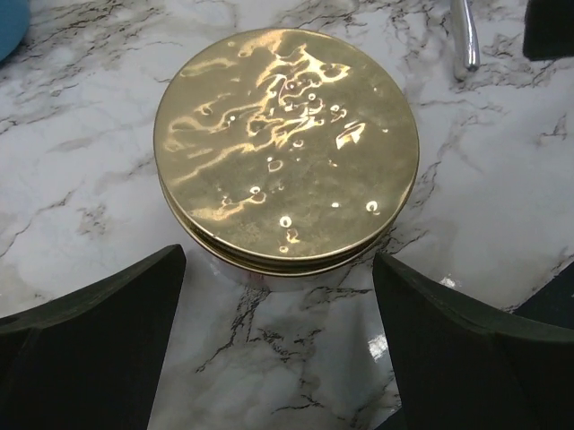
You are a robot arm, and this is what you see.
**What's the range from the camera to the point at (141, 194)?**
About 16.5 cm

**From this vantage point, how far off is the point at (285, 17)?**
About 21.1 cm

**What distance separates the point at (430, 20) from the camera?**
About 22.5 cm

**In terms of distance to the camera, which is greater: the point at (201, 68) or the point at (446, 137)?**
The point at (446, 137)

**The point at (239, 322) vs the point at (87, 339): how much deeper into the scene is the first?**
About 7.1 cm

